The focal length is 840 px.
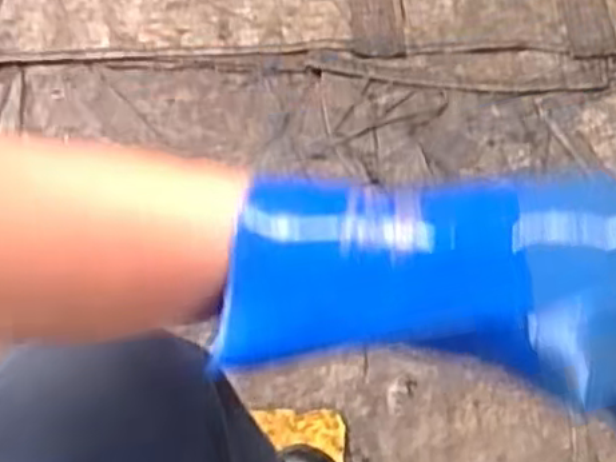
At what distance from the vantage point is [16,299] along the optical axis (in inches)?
13.02

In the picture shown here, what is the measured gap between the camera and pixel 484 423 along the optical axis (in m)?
0.90

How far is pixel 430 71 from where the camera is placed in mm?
1124

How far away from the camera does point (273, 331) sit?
308 millimetres

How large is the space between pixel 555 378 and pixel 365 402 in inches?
23.89

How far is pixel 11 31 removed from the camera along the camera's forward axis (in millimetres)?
1232

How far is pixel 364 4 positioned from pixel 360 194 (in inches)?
35.62

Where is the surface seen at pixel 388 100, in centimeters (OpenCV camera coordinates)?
(10.6, -17.2, 110.8)

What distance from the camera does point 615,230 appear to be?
0.994ft

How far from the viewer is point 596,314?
300 mm

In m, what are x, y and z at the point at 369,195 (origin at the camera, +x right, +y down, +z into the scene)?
(0.024, -0.014, 0.330)

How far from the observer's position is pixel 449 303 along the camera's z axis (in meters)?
0.30

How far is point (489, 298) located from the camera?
303 mm

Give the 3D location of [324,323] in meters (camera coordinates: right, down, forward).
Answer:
(0.007, 0.032, 0.305)
